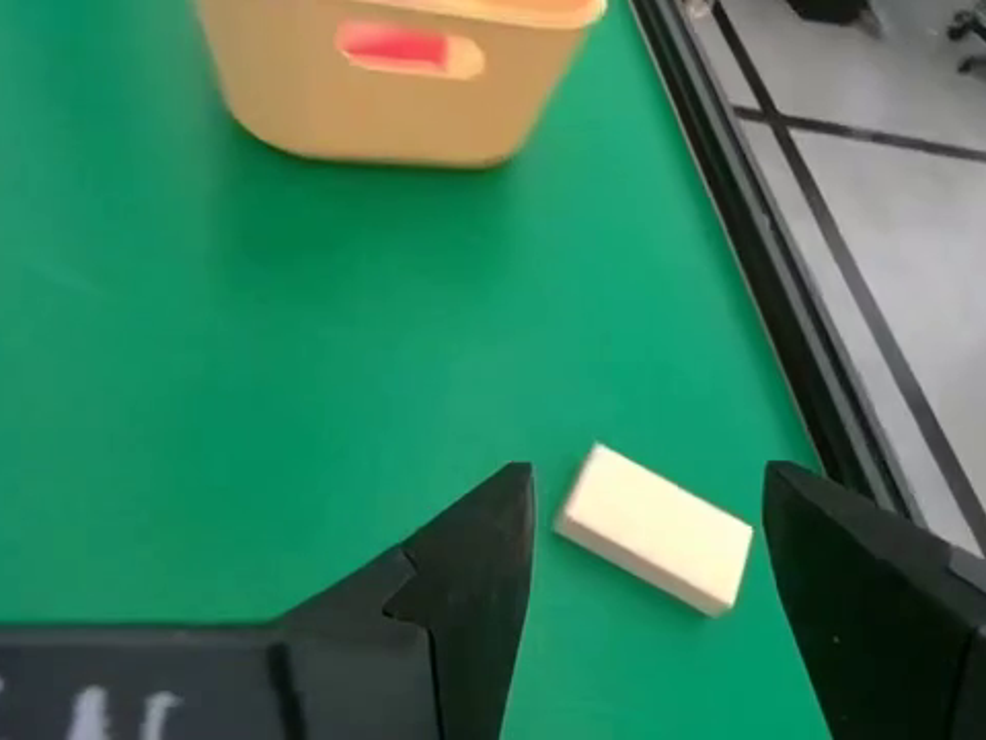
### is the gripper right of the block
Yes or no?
No

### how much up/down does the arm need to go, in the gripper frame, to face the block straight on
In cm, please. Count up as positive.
-6.6

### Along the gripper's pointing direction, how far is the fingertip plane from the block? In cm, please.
8.7

